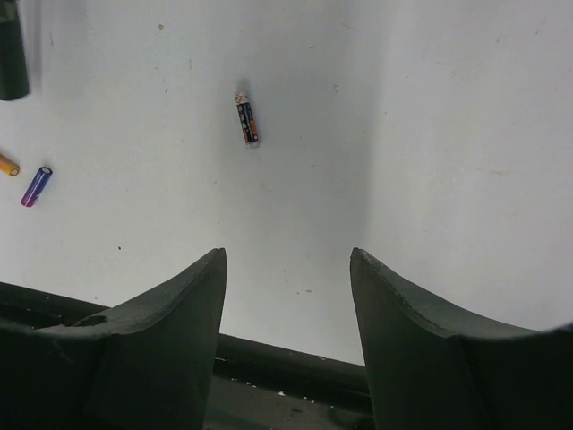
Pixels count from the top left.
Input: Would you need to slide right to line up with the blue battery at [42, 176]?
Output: no
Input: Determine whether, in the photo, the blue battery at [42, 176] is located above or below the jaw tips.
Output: above
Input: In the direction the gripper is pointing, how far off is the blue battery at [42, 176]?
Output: 0.144m
